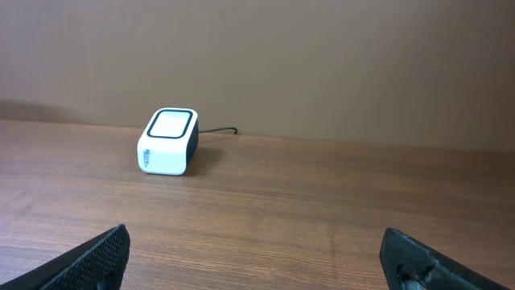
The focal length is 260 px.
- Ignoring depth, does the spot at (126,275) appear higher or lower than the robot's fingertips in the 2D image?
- Lower.
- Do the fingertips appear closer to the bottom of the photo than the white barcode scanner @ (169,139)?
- Yes.
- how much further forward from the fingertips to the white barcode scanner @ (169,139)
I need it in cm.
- Approx. 34.4 centimetres.
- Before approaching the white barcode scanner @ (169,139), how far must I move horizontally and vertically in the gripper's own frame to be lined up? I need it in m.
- 0.152 metres to the left, 0.110 metres down.
